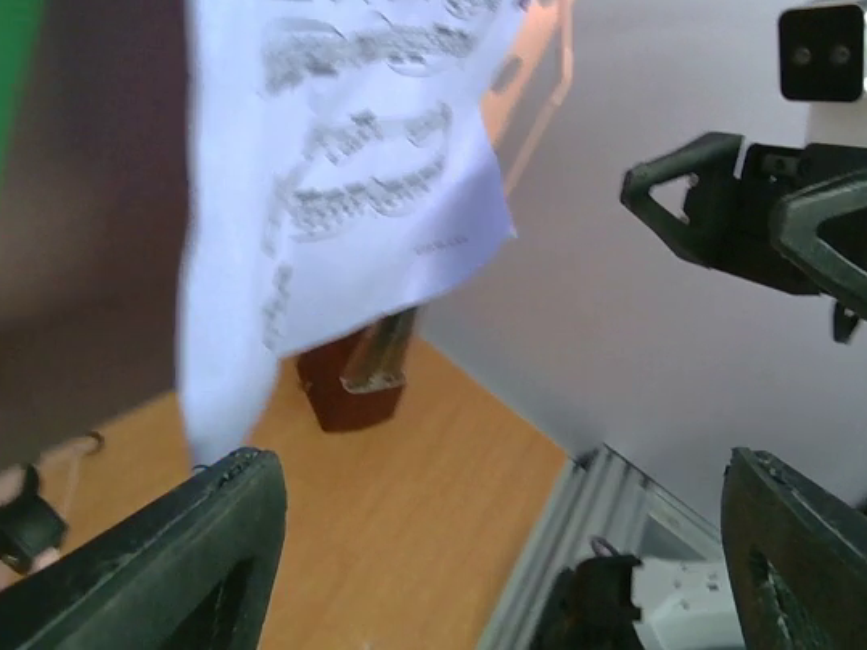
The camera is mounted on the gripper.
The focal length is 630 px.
Question: Is the fingertip distance to the white sheet located at 383,152 shorter than 10 in? Reply YES or NO.
Answer: YES

